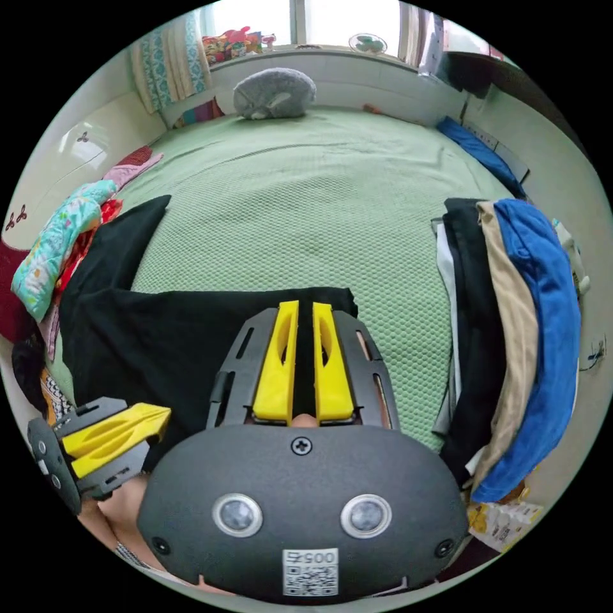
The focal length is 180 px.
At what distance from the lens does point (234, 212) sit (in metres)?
0.28

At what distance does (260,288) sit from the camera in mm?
230

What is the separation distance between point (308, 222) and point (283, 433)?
280 millimetres

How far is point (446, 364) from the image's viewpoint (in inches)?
7.06

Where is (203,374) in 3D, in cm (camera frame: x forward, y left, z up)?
(18.4, 12.6, -7.6)

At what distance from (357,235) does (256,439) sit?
26.8cm

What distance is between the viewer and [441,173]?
34.0cm

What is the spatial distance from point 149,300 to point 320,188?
351 mm

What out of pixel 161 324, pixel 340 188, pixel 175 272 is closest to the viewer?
pixel 161 324

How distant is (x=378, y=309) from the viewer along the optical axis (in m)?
0.21

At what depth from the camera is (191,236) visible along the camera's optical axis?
0.26 m

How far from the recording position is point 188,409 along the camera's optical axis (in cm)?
16.7

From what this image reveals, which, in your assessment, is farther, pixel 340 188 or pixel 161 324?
pixel 340 188

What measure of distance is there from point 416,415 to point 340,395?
6.84 inches

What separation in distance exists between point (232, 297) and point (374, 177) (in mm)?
369

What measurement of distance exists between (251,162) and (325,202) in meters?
0.27

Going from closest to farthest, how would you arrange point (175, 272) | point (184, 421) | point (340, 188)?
point (184, 421) → point (175, 272) → point (340, 188)

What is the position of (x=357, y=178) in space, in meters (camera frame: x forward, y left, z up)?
(0.303, -0.102, 0.274)

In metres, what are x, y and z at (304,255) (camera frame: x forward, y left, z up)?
(0.244, 0.006, 0.078)

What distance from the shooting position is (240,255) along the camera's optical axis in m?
0.25

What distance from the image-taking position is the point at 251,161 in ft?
1.16

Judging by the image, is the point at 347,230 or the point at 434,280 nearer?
the point at 434,280

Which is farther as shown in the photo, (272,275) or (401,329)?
(272,275)
